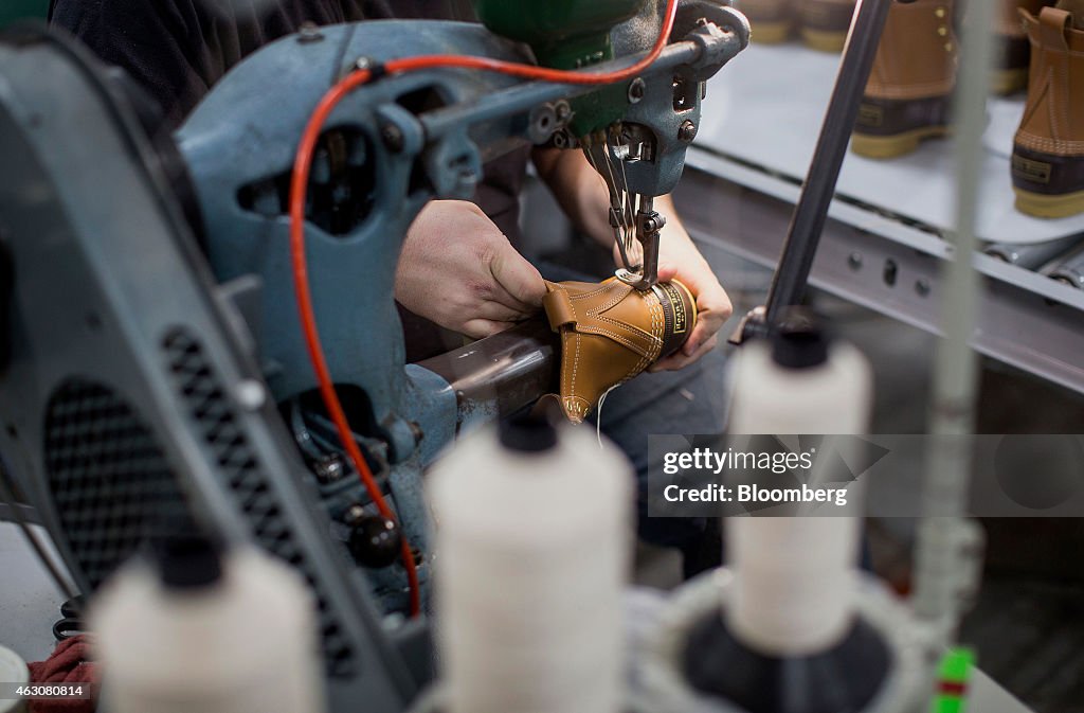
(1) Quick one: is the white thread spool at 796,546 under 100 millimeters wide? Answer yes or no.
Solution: yes
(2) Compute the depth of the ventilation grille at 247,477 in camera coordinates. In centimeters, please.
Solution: approximately 104.3 centimeters
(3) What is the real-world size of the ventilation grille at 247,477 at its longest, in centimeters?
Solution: approximately 22.2 centimeters
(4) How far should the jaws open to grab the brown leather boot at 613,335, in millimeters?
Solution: approximately 92 millimeters
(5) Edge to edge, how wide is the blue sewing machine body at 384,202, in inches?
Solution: approximately 11.3 inches
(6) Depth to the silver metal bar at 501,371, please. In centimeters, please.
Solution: approximately 149.7 centimeters
